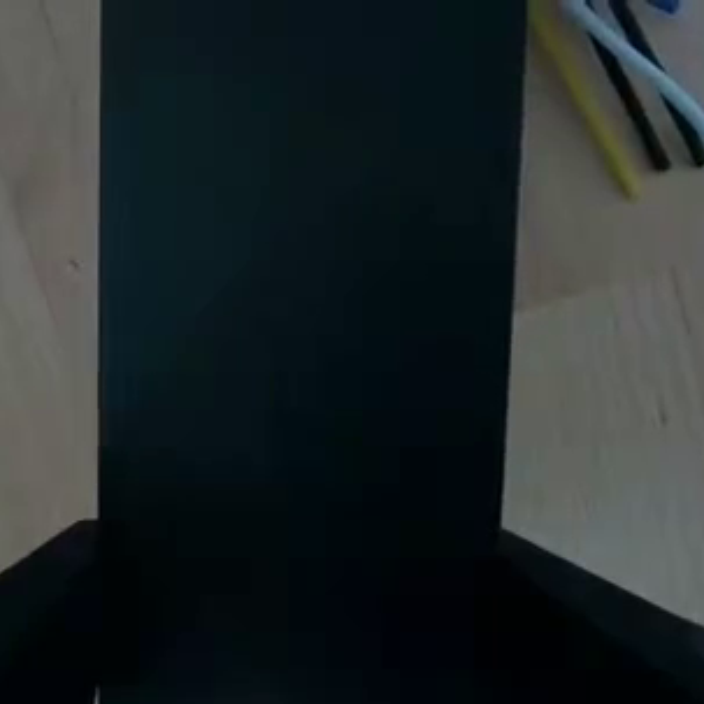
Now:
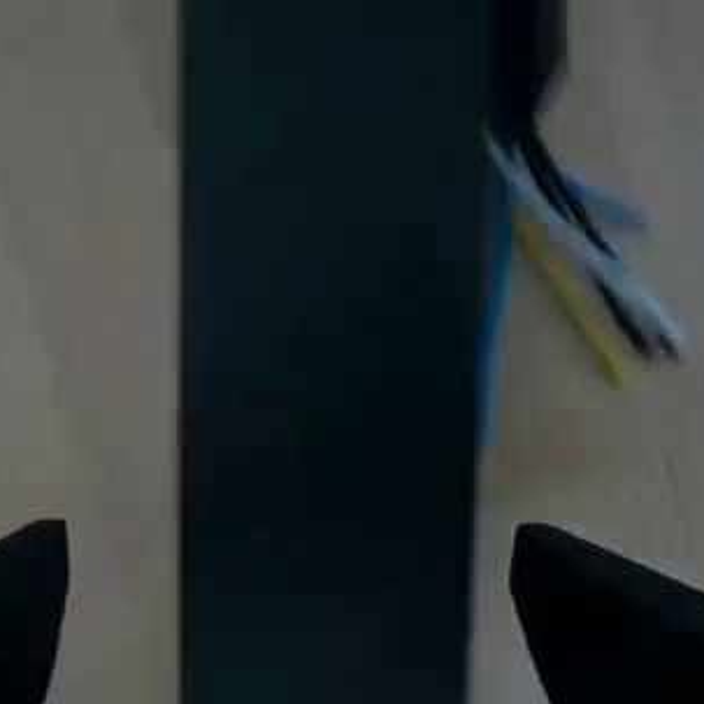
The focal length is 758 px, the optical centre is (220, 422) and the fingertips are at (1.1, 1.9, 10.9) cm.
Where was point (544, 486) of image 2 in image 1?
[542, 295]
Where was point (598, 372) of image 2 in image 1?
[604, 176]
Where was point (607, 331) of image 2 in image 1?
[618, 127]
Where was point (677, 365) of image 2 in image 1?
[700, 167]
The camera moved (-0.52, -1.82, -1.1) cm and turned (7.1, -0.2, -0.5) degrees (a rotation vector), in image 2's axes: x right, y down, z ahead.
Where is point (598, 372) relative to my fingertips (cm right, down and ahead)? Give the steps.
Same point in image 1: (604, 176)
Lens distortion: small
With the camera's turn undone = (604, 176) rotated by (-7.1, 0.2, 0.5) degrees = (597, 279)
Parallax in y = 279 − 372 = -93 px
Pixels from centre = 279 − 422 = -143 px
Depth = (focal length × move down − pixels from centre × move ahead) ÷ parallax = (758 × (-1.82) − (-143) × (-1.1)) ÷ (-93) = (-1379.56 − 157.3) ÷ (-93) = -1536.86 ÷ (-93) = 16.5 cm
Right of the camera = (x − centre x) × depth ÷ focal length = (598 − 220) × 16.5 ÷ 758 = 8.2 cm
Down from the camera = (y − centre y) × depth ÷ focal length = (372 − 422) × 16.5 ÷ 758 = -1.1 cm
Offset = (right, down, depth) − fingertips = (8.2, -1.1, 16.5) − (1.1, 1.9, 10.9) = (7.1, -3.0, 5.6) cm
Between the fingers? no
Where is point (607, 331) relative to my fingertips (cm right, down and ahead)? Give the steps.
Same point in image 1: (618, 127)
Lens distortion: small
With the camera's turn undone = (618, 127) rotated by (-7.1, 0.2, 0.5) degrees = (608, 234)
Parallax in y = 234 − 331 = -97 px
Pixels from centre = 234 − 422 = -188 px
Depth = (focal length × move down − pixels from centre × move ahead) ÷ parallax = (758 × (-1.82) − (-188) × (-1.1)) ÷ (-97) = (-1379.56 − 206.8) ÷ (-97) = -1586.36 ÷ (-97) = 16.4 cm
Right of the camera = (x − centre x) × depth ÷ focal length = (607 − 220) × 16.4 ÷ 758 = 8.4 cm
Down from the camera = (y − centre y) × depth ÷ focal length = (331 − 422) × 16.4 ÷ 758 = -2.0 cm
Offset = (right, down, depth) − fingertips = (8.4, -2.0, 16.4) − (1.1, 1.9, 10.9) = (7.3, -3.9, 5.5) cm
Between the fingers? no
